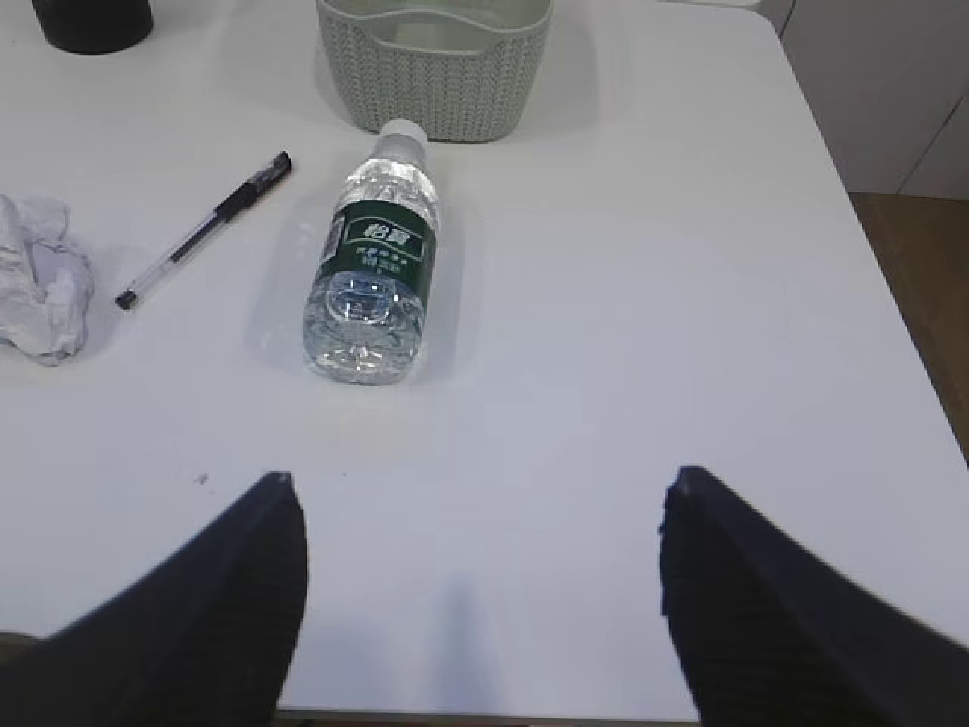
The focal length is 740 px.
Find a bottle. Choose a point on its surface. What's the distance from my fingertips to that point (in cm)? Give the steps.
Where the fingertips would meet: pixel (480, 491), depth: about 12.1 cm
Bottle: pixel (374, 258), depth: about 37.2 cm
Forward = object depth - fingertip depth = 37.2 - 12.1 = 25.1 cm
Right of the fingertips: about -5.5 cm
Down from the fingertips: about -6.4 cm
Distance = sqrt(forward^2 + right^2 + down^2) = sqrt(25.1^2 + (-5.5)^2 + (-6.4)^2) = 26.5 cm
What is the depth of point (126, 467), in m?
0.356
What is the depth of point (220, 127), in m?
0.517
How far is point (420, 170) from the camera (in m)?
0.439
